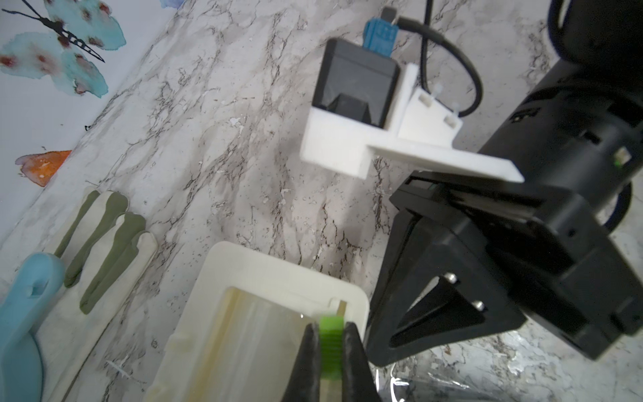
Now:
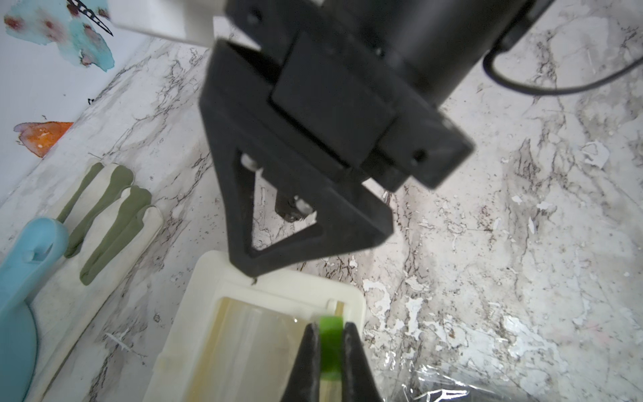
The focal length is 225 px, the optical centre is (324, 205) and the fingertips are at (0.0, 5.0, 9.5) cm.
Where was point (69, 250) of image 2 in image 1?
[69, 280]
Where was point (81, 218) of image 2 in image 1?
[80, 248]
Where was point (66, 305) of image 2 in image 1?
[68, 334]
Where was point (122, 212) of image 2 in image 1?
[117, 239]
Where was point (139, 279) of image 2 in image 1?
[136, 305]
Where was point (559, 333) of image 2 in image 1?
[562, 346]
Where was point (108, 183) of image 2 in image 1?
[104, 210]
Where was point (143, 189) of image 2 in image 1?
[137, 214]
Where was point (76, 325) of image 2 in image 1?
[78, 355]
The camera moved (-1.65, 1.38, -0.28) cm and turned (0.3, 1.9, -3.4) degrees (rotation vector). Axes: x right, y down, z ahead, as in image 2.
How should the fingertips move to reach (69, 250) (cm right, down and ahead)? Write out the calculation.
In image 1: (69, 280)
Lens distortion: small
Corrected for the turn = (69, 280) rotated by (-0.3, -1.9, 3.4) degrees = (47, 268)
Shift in x = 47 − 69 = -22 px
Pixels from centre = 47 − 324 = -277 px
Depth = (focal length × move right − pixels from centre × move ahead) / shift = (225 × (-1.65) − (-277) × (-0.28)) / (-22) = (-371.25 − 77.56) / (-22) = -448.81 / (-22) = 20.4 cm
Right of the camera ≈ -23.2 cm
Down from the camera ≈ 3.8 cm
From the fingertips = (right, down, depth) − fingertips = (-23.2, 3.8, 20.4) − (0.0, 5.0, 9.5) = (-23.2, -1.2, 10.9) cm
Between the fingers? no
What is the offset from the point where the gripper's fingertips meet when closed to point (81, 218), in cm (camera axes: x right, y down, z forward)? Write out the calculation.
In image 1: (80, 248)
Lens distortion: small
Corrected for the turn = (80, 248) rotated by (-0.3, -1.9, 3.4) degrees = (61, 236)
Shift in x = 61 − 81 = -20 px
Pixels from centre = 61 − 324 = -263 px
Depth = (focal length × move right − pixels from centre × move ahead) / shift = (225 × (-1.65) − (-263) × (-0.28)) / (-20) = (-371.25 − 73.64) / (-20) = -444.89 / (-20) = 22.2 cm
Right of the camera = (x − centre x) × depth / focal length = (81 − 324) × 22.2 / 225 = -24.0 cm
Down from the camera = (y − centre y) × depth / focal length = (218 − 205) × 22.2 / 225 = 1.3 cm
From the fingertips = (right, down, depth) − fingertips = (-24.0, 1.3, 22.2) − (0.0, 5.0, 9.5) = (-24.0, -3.7, 12.7) cm
Between the fingers? no
